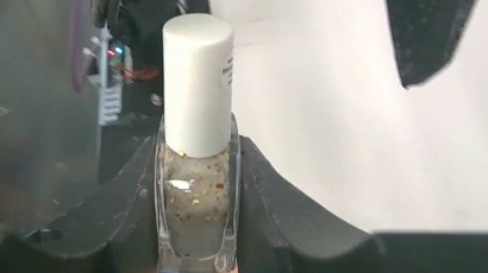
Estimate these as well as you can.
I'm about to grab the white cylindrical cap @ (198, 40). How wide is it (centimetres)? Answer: Around 1.5 centimetres across.
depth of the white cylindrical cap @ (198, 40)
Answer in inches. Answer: 3.8 inches or so.
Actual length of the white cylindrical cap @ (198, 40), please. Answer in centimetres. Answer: Probably 3.3 centimetres.
